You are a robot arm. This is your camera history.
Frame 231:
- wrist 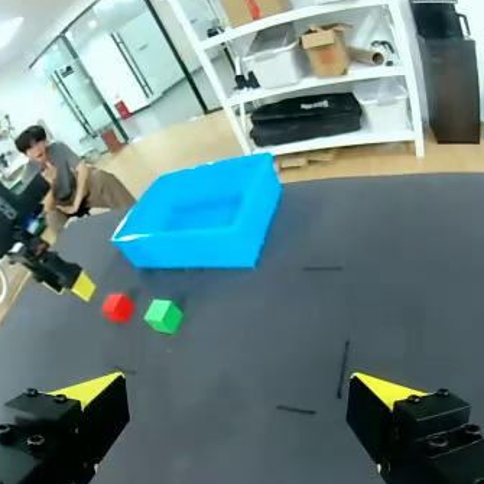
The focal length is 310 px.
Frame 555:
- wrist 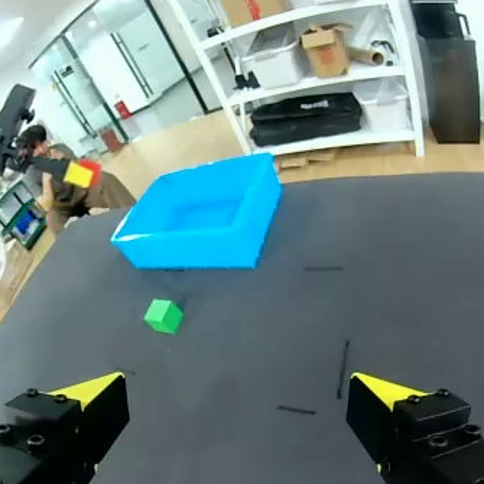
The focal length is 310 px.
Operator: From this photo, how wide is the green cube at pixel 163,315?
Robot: around 0.046m
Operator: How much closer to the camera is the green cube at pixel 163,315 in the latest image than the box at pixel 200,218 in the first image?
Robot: 0.154m
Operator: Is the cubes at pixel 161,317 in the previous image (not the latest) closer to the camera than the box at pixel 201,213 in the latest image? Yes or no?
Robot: yes
